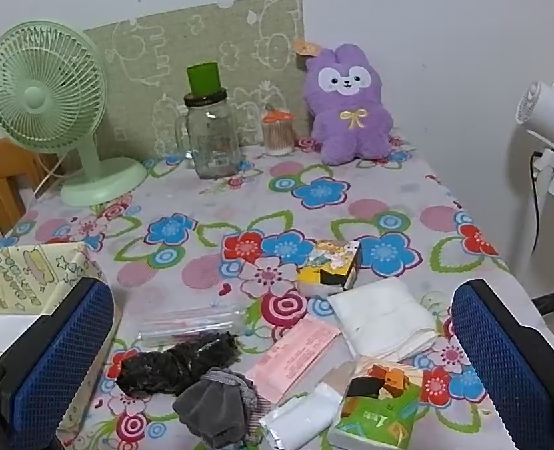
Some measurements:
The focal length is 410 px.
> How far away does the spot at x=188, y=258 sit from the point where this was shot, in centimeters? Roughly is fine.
50
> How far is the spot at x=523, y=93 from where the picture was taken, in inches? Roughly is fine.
30
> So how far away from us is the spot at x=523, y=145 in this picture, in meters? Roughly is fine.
0.82
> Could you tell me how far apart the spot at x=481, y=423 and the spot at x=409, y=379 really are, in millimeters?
70
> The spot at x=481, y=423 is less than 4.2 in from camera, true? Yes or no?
no
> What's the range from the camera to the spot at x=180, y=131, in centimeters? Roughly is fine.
79
